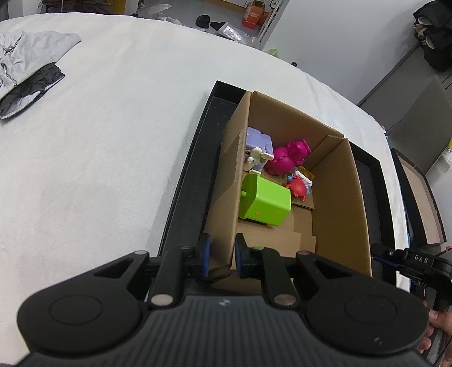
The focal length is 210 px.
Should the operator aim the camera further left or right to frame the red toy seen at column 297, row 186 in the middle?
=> Right
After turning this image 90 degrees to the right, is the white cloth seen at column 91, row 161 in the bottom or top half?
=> Top
